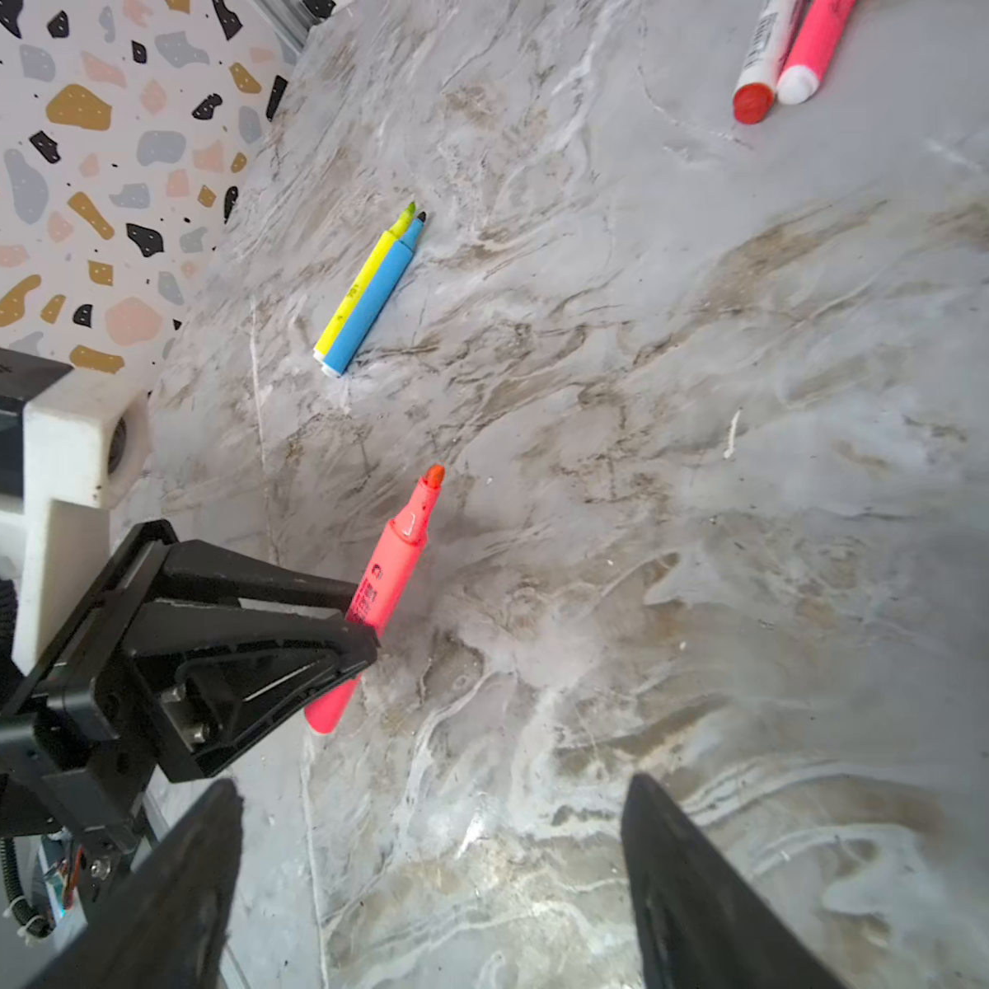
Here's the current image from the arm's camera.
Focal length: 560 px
<question>Does `assert z(the yellow pen at 391,235) <= z(the pink pen at 820,32)` pass, with z the distance along the camera's optical axis?</question>
<answer>no</answer>
<question>In a camera frame with z pointing forward, is the z-offset from the yellow pen at 391,235 to the pink pen at 820,32 positive or negative?</question>
<answer>negative</answer>
<question>If a zoomed-in crop is centered on the yellow pen at 391,235 and I want it on the pink pen at 820,32 instead, which way do I slide the crop, left or right?</question>
<answer>right</answer>
<question>Where would you grab the pink pen at 820,32, its right or left side, to pull it in toward the middle of the image?</question>
<answer>left</answer>
